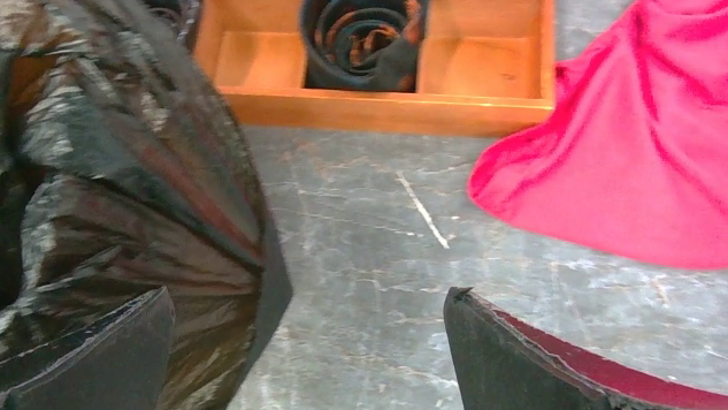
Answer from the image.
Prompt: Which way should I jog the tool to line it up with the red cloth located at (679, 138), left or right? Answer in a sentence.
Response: In this image, the red cloth located at (679, 138) sits on the gripper's right.

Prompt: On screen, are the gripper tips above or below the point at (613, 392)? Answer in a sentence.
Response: In the camera image, the gripper tips are above the point at (613, 392).

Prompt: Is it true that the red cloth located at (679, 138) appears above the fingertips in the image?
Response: Yes.

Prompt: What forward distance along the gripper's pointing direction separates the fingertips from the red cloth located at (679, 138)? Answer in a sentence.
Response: To be level with the red cloth located at (679, 138), the gripper must still advance 191 millimeters.

